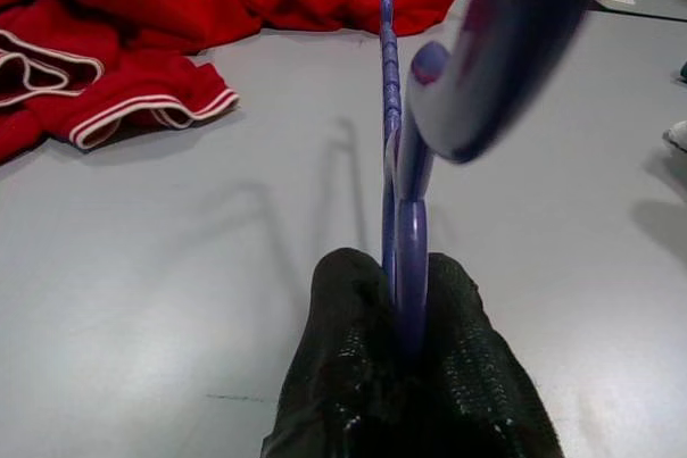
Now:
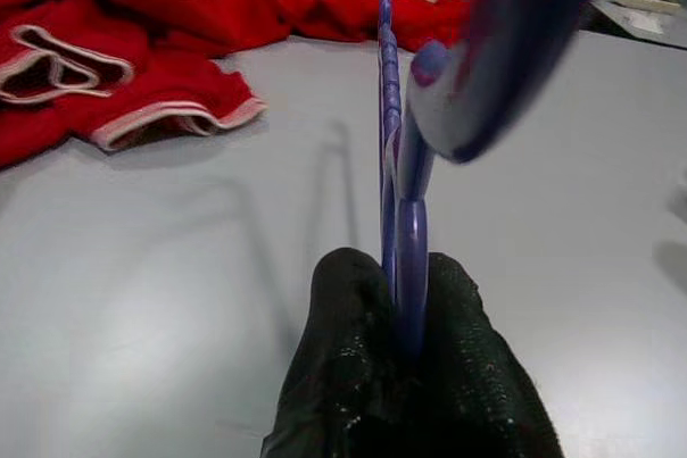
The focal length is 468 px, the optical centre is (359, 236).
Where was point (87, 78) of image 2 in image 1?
[58, 79]
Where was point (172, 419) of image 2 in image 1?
[160, 397]
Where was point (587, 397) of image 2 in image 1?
[570, 350]
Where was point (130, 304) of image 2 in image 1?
[113, 292]
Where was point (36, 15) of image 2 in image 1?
[4, 20]
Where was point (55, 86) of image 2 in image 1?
[26, 89]
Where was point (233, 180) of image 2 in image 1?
[211, 169]
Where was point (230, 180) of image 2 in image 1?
[208, 169]
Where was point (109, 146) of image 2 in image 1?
[84, 143]
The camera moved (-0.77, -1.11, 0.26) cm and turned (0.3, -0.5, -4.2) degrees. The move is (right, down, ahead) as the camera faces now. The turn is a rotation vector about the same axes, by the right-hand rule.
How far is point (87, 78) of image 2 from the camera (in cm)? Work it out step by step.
Same point in image 1: (58, 79)
Lens distortion: small
With the camera's turn undone = (58, 79) rotated by (-0.3, 0.5, 4.2) degrees = (76, 61)
Disparity in y = 61 − 78 = -17 px
Pixels from centre = 61 − 236 = -175 px
Depth = (focal length × move down − pixels from centre × move ahead) / disparity = (468 × (-1.11) − (-175) × 0.26) / (-17) = (-519.48 − (-45.5)) / (-17) = -473.98 / (-17) = 27.9 cm
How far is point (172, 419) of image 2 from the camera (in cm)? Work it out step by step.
Same point in image 1: (160, 397)
Lens distortion: small
With the camera's turn undone = (160, 397) rotated by (-0.3, 0.5, 4.2) degrees = (153, 384)
Disparity in y = 384 − 419 = -35 px
Pixels from centre = 384 − 236 = 148 px
Depth = (focal length × move down − pixels from centre × move ahead) / disparity = (468 × (-1.11) − 148 × 0.26) / (-35) = (-519.48 − 38.48) / (-35) = -557.96 / (-35) = 15.9 cm
